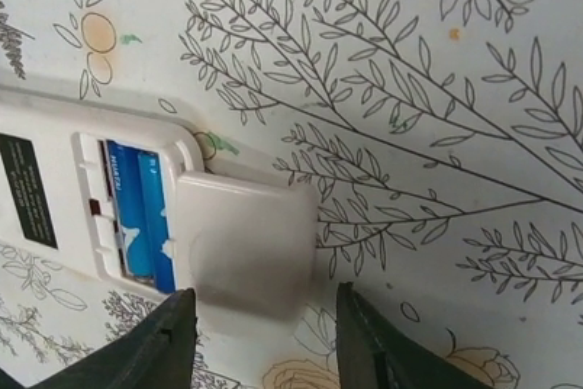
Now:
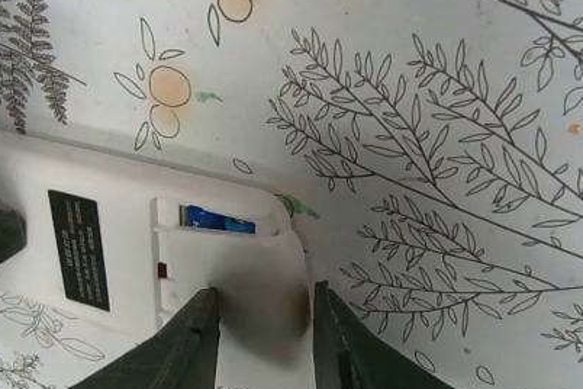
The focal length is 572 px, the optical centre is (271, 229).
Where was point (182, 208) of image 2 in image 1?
[101, 143]
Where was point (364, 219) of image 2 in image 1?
[277, 151]
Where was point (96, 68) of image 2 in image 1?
[39, 22]
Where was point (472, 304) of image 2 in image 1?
[386, 235]
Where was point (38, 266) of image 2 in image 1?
[1, 209]
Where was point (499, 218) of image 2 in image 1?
[398, 139]
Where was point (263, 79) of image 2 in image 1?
[171, 15]
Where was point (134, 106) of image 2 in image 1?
[73, 55]
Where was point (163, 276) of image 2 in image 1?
[96, 213]
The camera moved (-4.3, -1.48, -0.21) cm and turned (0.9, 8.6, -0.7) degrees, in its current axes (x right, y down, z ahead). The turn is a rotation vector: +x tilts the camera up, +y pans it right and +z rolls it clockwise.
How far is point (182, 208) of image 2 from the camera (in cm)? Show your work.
In image 1: (101, 143)
Lens distortion: small
Without the rotation = (101, 143) rotated by (-0.9, -8.6, 0.7) degrees = (4, 145)
Disparity in x = 4 - 182 = -178 px
Pixels from centre = 4 - 271 = -267 px
Depth = (focal length * move right - pixels from centre * move ahead) / disparity = (572 * (-4.3) - (-267) * (-0.21)) / (-178) = (-2459.6 - 56.07) / (-178) = -2515.67 / (-178) = 14.1 cm
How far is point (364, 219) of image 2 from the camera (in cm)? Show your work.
In image 1: (277, 151)
Lens distortion: small
Without the rotation = (277, 151) rotated by (-0.9, -8.6, 0.7) degrees = (192, 159)
Disparity in x = 192 - 364 = -172 px
Pixels from centre = 192 - 271 = -79 px
Depth = (focal length * move right - pixels from centre * move ahead) / disparity = (572 * (-4.3) - (-79) * (-0.21)) / (-172) = (-2459.6 - 16.59) / (-172) = -2476.19 / (-172) = 14.4 cm
